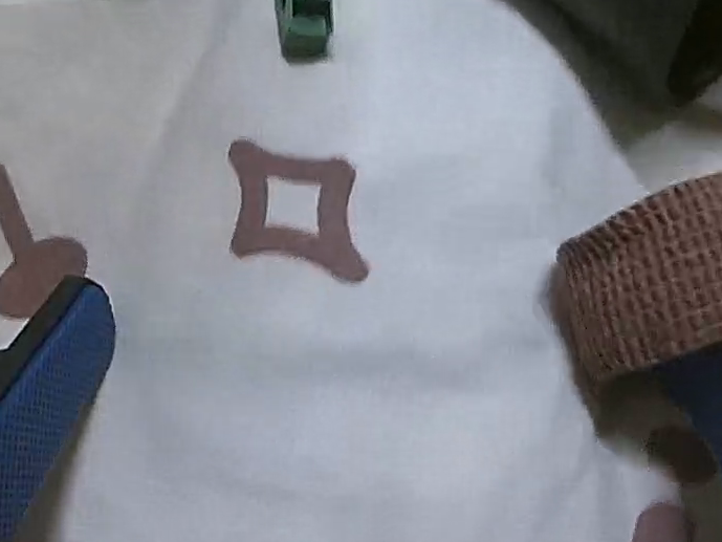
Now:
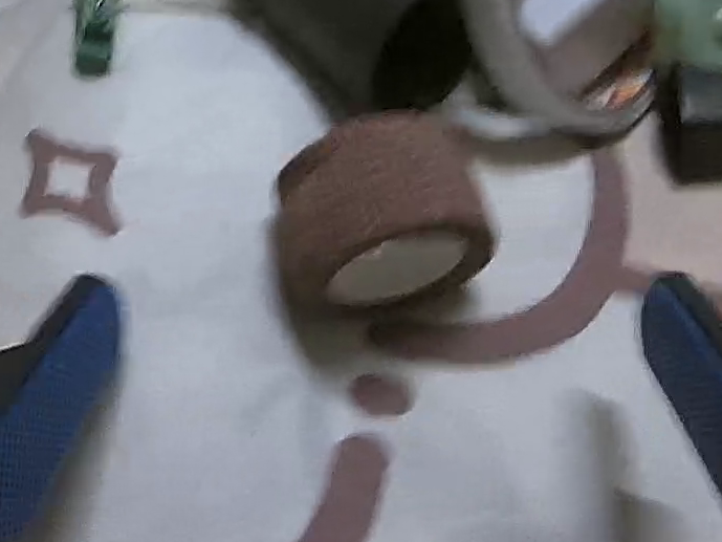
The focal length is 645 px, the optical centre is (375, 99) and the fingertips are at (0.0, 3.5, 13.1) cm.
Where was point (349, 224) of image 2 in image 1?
[704, 313]
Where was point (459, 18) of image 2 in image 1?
out of view
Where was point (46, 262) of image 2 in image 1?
[274, 321]
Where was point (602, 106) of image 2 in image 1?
out of view
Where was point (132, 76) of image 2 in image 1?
[357, 58]
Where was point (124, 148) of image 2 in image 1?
[359, 158]
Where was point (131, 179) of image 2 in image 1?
[374, 201]
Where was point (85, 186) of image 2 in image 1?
[315, 213]
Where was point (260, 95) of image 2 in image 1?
[523, 78]
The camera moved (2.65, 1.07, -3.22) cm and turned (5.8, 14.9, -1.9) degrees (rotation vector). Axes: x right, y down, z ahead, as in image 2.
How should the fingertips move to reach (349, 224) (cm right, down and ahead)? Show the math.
Match in image 1: (704, 313)
Lens distortion: too large to triangulate
Depth by eye ≈ 11.4 cm
Right of the camera = (x − centre x) × depth / focal length = (349 − 375) × 11.4 / 645 = -0.5 cm
Down from the camera = (y − centre y) × depth / focal length = (224 − 99) × 11.4 / 645 = 2.2 cm
Offset = (right, down, depth) − fingertips = (-0.5, 2.2, 11.4) − (0.0, 3.5, 13.1) = (-0.5, -1.3, -1.7) cm
Would the fingertips close on that exact spot? maybe
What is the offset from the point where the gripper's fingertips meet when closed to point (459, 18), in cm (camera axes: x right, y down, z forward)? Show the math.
Match in image 1: out of view, so can't triangulate
Depth by eye ≈ 17.6 cm
Right of the camera = (x − centre x) × depth / focal length = (459 − 375) × 17.6 / 645 = 2.3 cm
Down from the camera = (y − centre y) × depth / focal length = (18 − 99) × 17.6 / 645 = -2.2 cm
Offset = (right, down, depth) − fingertips = (2.3, -2.2, 17.6) − (0.0, 3.5, 13.1) = (2.3, -5.7, 4.5) cm
Would the fingertips close on that exact spot? no
